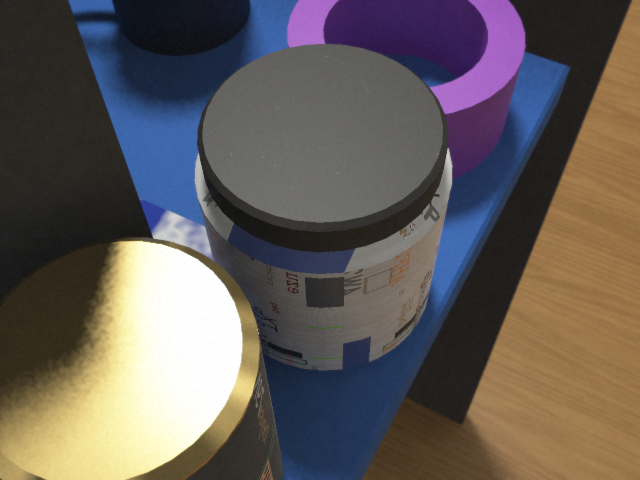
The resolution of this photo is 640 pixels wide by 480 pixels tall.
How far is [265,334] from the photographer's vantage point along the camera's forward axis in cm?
28.0

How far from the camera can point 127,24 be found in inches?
15.77

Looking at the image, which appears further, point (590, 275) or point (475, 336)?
point (590, 275)

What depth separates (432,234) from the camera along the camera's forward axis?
0.25 metres

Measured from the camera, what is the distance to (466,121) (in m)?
0.32

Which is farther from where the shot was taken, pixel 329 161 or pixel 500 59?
pixel 500 59

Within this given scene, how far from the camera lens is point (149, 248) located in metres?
0.20

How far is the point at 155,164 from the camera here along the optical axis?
36.2 cm

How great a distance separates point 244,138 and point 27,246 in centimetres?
7.4

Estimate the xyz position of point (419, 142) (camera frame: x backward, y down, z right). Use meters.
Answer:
(-0.236, -0.031, 0.032)

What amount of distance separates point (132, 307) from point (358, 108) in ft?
0.33

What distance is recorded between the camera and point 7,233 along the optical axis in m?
0.20

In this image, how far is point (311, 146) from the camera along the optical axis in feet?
0.78

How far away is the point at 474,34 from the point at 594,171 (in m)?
1.13

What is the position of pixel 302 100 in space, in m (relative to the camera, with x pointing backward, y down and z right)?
(-0.248, -0.047, -0.006)

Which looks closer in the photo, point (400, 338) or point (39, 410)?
point (39, 410)

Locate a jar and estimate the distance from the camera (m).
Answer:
(326, 199), 0.224 m

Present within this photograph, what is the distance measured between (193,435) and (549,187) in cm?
54.0
